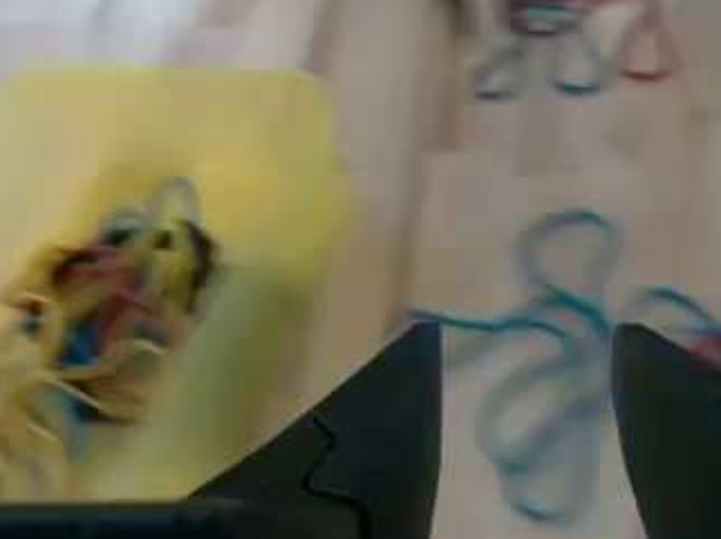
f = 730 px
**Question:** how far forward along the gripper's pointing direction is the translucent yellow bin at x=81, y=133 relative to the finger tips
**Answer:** approximately 29.1 cm

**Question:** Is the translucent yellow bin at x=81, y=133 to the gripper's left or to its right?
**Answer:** left

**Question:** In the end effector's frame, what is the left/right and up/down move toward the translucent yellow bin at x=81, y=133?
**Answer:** 22.0 cm left, 3.0 cm down

